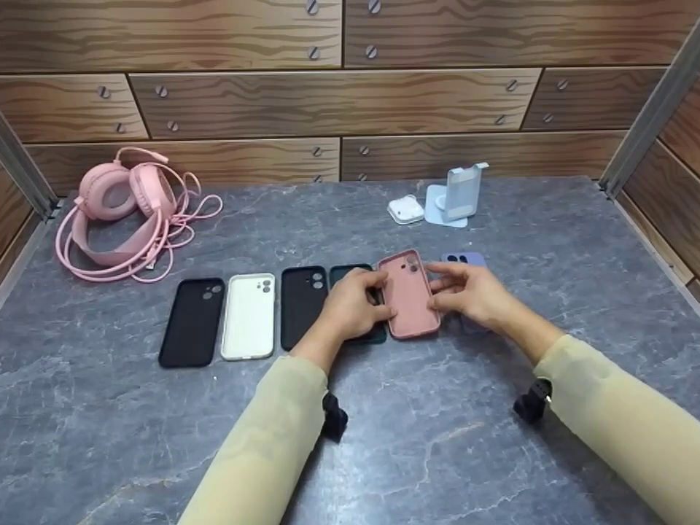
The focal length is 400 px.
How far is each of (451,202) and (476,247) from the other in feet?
0.30

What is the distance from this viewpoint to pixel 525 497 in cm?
46.9

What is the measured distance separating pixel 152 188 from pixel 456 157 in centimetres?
58.3

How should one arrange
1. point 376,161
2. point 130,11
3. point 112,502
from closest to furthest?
point 112,502 < point 130,11 < point 376,161

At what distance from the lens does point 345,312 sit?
524 millimetres

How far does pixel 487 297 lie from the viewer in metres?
0.53

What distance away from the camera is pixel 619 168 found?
852 millimetres

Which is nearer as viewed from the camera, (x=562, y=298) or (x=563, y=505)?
(x=563, y=505)

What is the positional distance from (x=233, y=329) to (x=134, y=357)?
14.1 cm

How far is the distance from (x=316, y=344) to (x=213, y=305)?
223 millimetres

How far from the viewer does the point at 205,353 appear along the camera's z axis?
22.20 inches

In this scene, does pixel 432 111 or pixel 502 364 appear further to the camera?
pixel 432 111

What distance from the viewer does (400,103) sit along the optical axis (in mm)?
717

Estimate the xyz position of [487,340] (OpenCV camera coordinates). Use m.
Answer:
(0.204, 0.117, 0.599)

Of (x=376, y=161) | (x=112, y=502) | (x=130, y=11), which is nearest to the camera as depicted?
(x=112, y=502)

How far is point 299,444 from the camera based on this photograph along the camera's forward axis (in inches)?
16.10

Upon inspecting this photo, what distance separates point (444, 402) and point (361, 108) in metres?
0.51

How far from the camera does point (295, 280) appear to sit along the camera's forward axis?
65.4 centimetres

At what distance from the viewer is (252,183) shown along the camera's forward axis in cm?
82.5

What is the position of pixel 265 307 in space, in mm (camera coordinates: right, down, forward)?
(-132, 70, 615)

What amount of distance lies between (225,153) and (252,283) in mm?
287

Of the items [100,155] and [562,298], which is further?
[100,155]

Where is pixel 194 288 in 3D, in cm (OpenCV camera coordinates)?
(-25.2, 4.1, 63.5)
